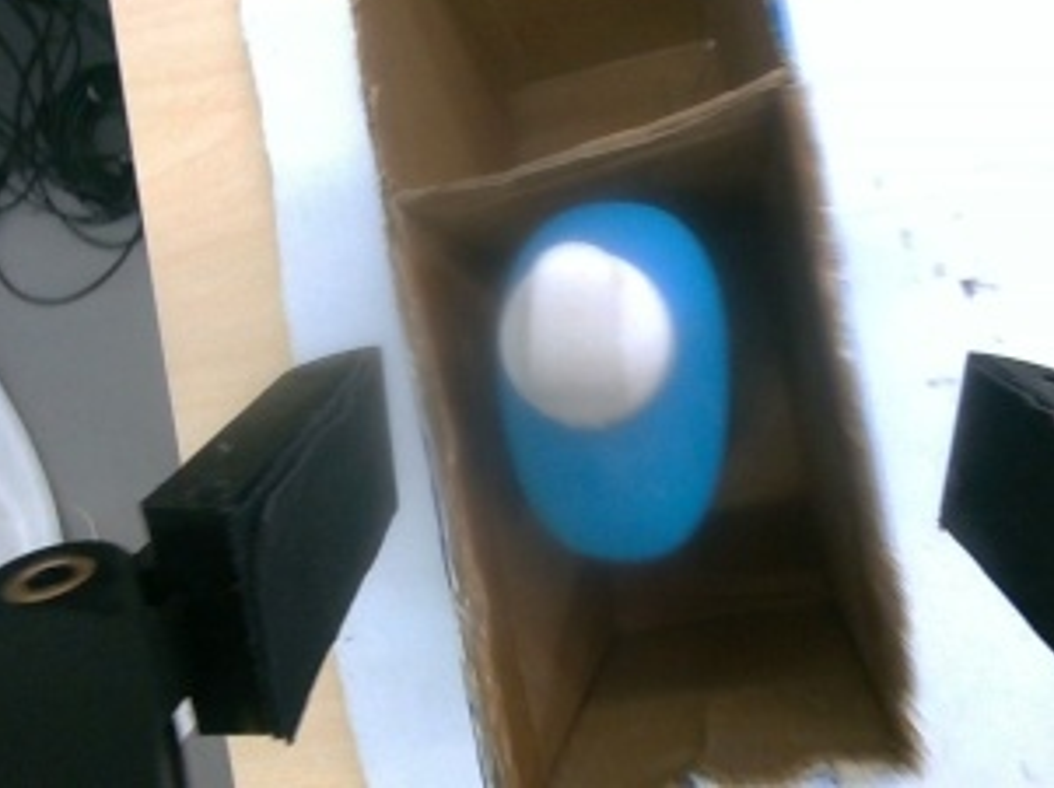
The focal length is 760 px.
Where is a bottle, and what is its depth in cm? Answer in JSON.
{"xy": [614, 383], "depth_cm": 13.8}
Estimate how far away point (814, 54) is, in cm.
32.5
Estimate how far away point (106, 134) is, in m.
1.053
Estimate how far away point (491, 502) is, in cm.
19.7
